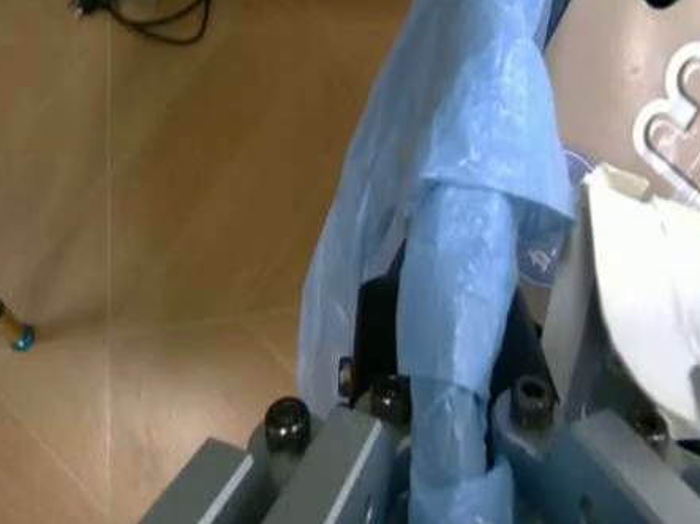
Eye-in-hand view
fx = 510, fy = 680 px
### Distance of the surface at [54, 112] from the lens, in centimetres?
85.8 centimetres

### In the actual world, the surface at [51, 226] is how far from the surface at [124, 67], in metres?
0.228 metres

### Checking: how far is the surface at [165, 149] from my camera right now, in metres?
0.862 metres

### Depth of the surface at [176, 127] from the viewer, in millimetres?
872 millimetres

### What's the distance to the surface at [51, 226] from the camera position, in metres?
0.819 metres

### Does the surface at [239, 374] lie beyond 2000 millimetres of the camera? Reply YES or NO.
NO

